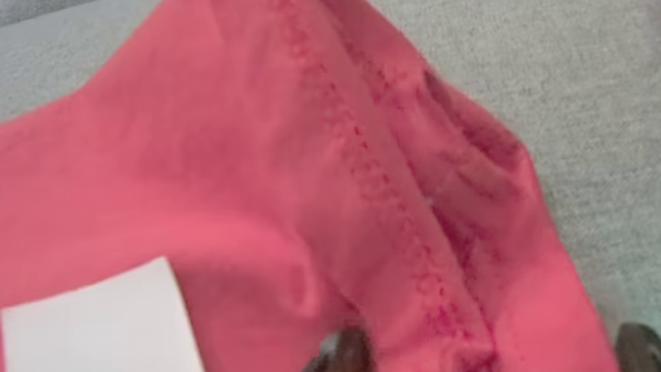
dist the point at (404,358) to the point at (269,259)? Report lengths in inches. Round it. approx. 1 inch
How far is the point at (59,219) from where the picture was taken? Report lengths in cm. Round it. approx. 14 centimeters
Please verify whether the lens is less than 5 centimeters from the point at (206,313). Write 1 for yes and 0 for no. 0
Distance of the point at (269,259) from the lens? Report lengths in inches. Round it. approx. 4 inches
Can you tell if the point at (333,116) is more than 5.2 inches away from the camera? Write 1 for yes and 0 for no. 0
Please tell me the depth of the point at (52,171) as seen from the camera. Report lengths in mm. approx. 151 millimeters
